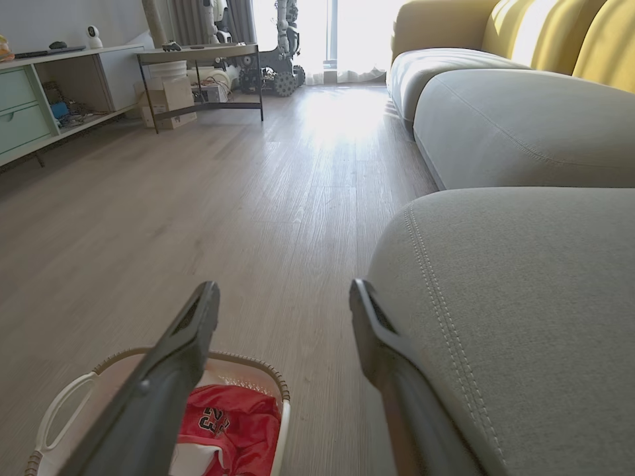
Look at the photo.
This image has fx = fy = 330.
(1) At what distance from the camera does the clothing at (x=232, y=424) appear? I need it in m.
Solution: 0.429
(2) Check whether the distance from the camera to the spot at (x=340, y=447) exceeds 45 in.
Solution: No
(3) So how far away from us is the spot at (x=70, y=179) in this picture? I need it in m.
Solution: 1.490
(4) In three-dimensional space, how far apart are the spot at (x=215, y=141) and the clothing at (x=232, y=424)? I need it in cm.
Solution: 176.4
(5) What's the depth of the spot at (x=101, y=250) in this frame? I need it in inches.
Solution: 38.3
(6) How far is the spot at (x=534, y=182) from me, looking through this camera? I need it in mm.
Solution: 645
